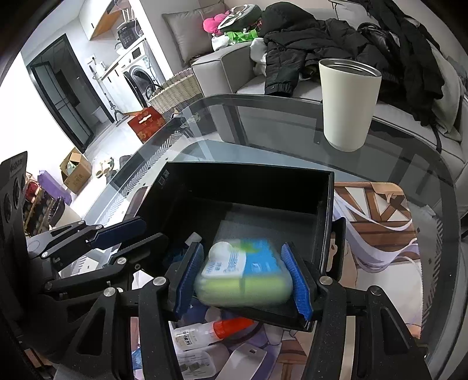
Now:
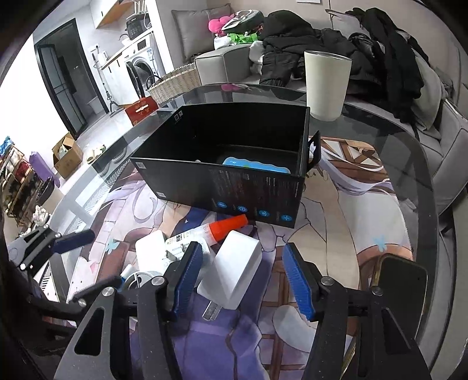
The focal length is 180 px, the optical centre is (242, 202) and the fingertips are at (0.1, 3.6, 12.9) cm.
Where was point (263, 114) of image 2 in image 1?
[272, 181]
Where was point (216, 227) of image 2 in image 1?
[220, 327]
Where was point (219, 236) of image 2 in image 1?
[223, 336]
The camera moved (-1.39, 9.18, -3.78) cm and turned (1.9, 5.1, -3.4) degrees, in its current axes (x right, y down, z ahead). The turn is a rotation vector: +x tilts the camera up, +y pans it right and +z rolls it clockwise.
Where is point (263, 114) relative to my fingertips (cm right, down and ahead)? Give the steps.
In image 1: (272, 181)
Lens distortion: too large to triangulate
Depth by eye ≈ 19.8 cm
Right of the camera ≈ 2.5 cm
Down from the camera ≈ -10.7 cm
Offset = (right, down, depth) − fingertips = (2.5, -10.7, 19.8) − (0.1, 3.6, 12.9) = (2.4, -14.3, 6.9) cm
Between the fingers? no
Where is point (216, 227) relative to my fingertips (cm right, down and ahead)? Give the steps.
In image 1: (220, 327)
Lens distortion: too large to triangulate
Depth by eye ≈ 16.1 cm
Right of the camera = (x − centre x) × depth / focal length = (216 − 242) × 16.1 / 180 = -2.3 cm
Down from the camera = (y − centre y) × depth / focal length = (227 − 202) × 16.1 / 180 = 2.2 cm
Offset = (right, down, depth) − fingertips = (-2.3, 2.2, 16.1) − (0.1, 3.6, 12.9) = (-2.4, -1.4, 3.2) cm
Between the fingers? no
